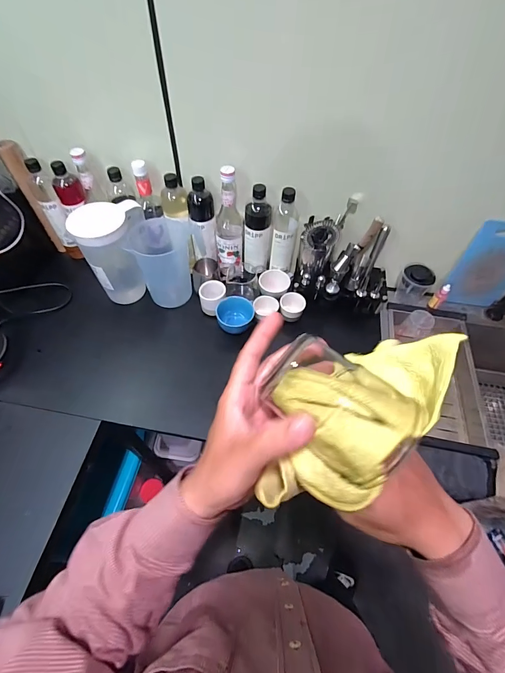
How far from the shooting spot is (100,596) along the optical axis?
0.884 feet

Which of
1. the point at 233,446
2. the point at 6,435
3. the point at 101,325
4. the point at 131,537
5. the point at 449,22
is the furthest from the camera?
the point at 101,325

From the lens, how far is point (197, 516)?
0.258 metres

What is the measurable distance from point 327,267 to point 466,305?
0.406m

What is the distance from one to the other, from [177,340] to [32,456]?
1.482 feet

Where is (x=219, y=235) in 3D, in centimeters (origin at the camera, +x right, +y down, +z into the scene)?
(-8.7, -25.9, 81.2)

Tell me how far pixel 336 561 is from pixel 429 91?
60.37 inches

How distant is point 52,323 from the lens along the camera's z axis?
817 mm

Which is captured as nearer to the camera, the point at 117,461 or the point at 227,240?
the point at 227,240

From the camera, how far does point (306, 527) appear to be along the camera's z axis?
1.356 meters

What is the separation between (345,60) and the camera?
2.195ft

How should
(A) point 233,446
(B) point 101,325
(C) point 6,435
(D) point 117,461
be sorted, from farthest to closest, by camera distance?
(D) point 117,461
(B) point 101,325
(C) point 6,435
(A) point 233,446

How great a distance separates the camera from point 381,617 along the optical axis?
1110mm

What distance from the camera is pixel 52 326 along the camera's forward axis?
0.815m

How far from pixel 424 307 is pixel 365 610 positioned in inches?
43.35

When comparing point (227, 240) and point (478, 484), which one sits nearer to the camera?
point (478, 484)

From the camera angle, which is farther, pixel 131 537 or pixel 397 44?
pixel 397 44

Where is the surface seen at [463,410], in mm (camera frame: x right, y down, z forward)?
(494, 174, 750)

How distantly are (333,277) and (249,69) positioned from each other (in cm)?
49.1

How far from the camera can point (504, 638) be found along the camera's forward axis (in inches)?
9.56

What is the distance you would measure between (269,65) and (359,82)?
197 mm

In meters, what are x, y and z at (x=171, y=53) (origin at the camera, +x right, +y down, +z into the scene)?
(-0.159, -0.551, 0.614)

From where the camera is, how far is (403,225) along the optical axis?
80.7cm
